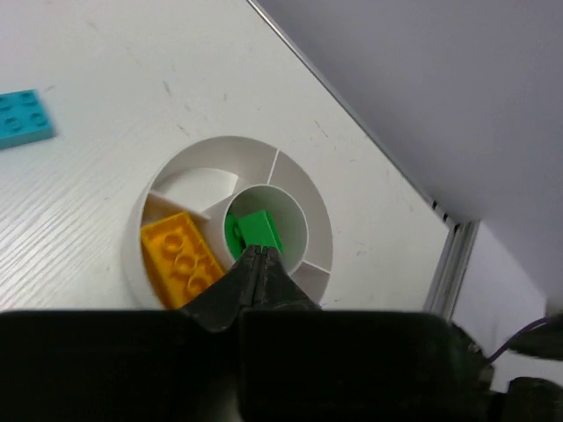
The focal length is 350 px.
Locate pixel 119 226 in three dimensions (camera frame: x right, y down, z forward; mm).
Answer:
(-128, 10, 282)

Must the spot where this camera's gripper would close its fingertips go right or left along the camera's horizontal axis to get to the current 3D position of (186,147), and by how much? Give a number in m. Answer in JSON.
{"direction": "left", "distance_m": 0.053}

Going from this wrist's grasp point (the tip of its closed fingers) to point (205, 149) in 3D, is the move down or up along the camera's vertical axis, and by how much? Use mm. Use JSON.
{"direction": "up", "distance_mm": 63}

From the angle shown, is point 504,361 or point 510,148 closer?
point 510,148

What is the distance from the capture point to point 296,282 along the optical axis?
0.897ft

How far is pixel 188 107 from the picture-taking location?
336 mm

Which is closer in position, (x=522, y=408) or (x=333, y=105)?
(x=522, y=408)

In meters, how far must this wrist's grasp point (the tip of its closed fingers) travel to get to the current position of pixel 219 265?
0.068

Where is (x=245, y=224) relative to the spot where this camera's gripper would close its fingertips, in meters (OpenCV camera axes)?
(-0.013, -0.010, 0.074)

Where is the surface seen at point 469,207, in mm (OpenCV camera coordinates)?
(310, -12, 546)

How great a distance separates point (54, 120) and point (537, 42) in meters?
0.461

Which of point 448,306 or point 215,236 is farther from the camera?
point 448,306

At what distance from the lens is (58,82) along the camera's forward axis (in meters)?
0.280

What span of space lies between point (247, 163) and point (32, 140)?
0.163 meters

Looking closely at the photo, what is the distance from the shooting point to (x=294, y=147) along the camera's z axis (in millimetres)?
396

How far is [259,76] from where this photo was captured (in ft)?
1.279

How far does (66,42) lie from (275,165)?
20.9 centimetres

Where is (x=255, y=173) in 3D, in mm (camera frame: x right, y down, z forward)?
(-15, -32, 275)

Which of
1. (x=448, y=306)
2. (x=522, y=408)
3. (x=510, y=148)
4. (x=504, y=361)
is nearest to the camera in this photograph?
(x=522, y=408)

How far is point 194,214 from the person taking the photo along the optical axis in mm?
220

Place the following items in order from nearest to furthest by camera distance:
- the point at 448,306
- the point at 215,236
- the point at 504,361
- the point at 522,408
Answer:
the point at 215,236, the point at 522,408, the point at 448,306, the point at 504,361

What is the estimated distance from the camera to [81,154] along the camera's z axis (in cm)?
27.8

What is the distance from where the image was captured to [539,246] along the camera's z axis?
0.541 metres

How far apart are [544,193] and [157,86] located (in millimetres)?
511

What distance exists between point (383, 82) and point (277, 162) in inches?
10.83

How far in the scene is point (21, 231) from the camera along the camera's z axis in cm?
24.7

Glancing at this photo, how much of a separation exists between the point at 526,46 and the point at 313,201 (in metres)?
0.294
